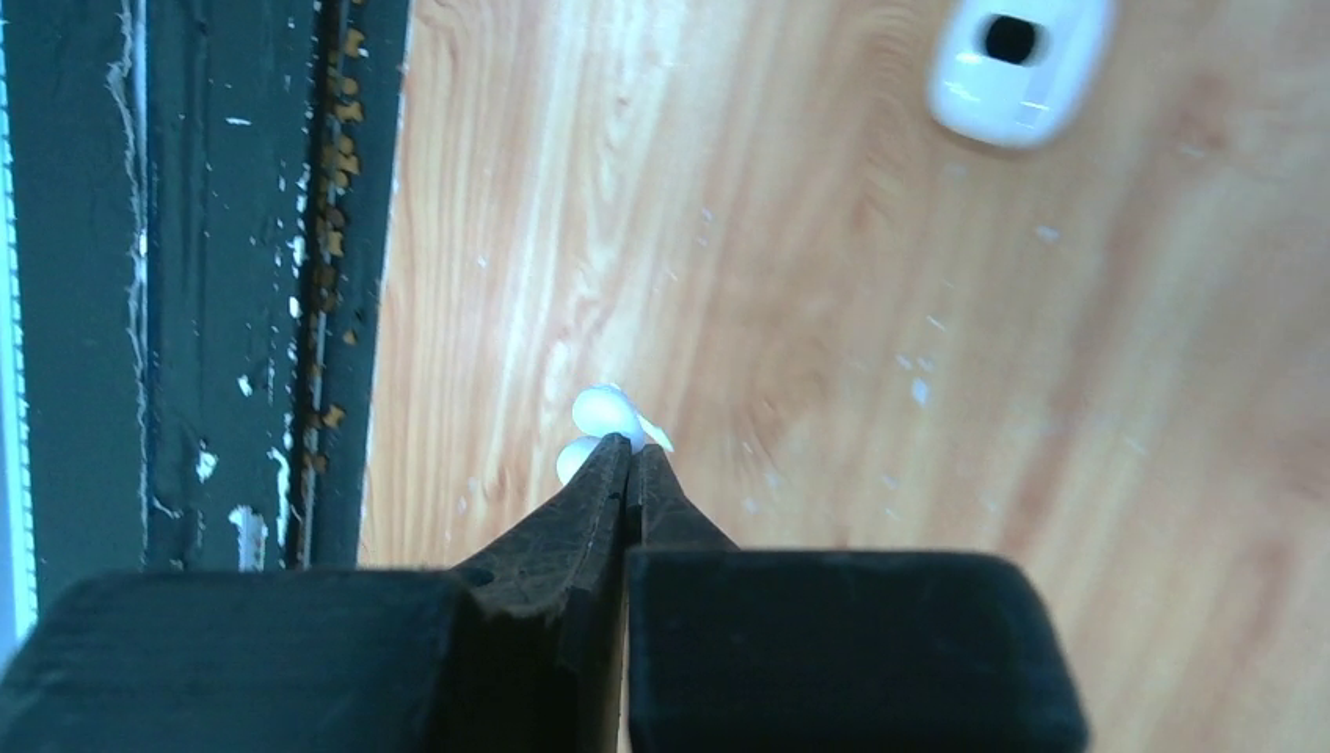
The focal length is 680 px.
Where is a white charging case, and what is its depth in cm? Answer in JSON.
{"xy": [1023, 47], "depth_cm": 20.1}
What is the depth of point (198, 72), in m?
0.249
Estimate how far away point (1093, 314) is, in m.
0.241
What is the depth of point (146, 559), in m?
0.303
